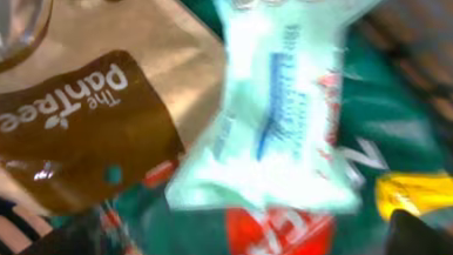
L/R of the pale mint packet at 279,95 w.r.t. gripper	Right.
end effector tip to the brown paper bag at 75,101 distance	116mm.
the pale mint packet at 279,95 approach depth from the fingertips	73mm.
